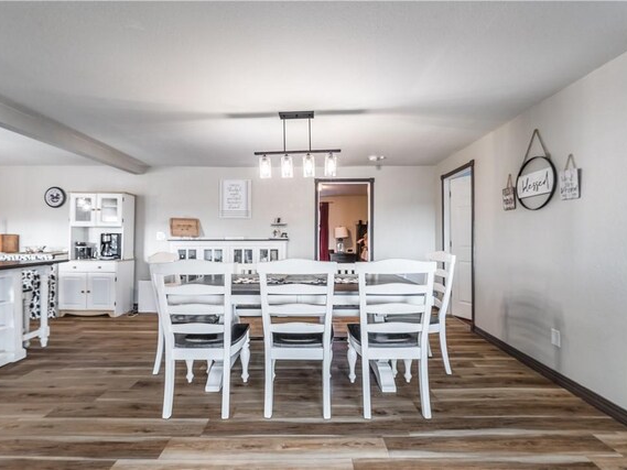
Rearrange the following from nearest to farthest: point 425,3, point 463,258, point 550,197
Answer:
1. point 425,3
2. point 550,197
3. point 463,258

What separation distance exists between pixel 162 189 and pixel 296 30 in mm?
4085

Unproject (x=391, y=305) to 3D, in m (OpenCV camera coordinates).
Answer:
(0.49, 0.44, 2.05)

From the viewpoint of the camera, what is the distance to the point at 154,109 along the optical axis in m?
2.77

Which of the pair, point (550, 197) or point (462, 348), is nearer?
point (550, 197)

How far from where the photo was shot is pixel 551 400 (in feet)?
7.52

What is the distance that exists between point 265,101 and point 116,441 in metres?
2.50

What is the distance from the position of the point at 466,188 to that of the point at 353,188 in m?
3.61

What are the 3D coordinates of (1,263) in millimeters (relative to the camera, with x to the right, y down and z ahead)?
(-2845, 262, 2899)

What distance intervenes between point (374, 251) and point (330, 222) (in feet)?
11.8

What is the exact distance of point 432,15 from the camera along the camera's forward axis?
64.2 inches

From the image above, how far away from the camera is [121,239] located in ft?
15.6

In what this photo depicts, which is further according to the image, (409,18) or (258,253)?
(258,253)

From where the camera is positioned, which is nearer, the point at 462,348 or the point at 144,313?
the point at 462,348

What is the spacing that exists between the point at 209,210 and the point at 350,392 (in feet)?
12.0

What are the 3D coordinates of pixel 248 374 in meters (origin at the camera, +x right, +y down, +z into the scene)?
(-0.53, 1.13, 2.63)

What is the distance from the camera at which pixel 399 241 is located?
17.0 ft

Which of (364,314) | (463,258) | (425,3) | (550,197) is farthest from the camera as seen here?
(463,258)

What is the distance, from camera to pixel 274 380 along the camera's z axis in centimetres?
256

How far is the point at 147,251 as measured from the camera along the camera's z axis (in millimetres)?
5073

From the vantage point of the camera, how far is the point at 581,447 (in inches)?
70.7

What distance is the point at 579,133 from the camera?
236 centimetres

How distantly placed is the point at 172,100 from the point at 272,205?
267 cm
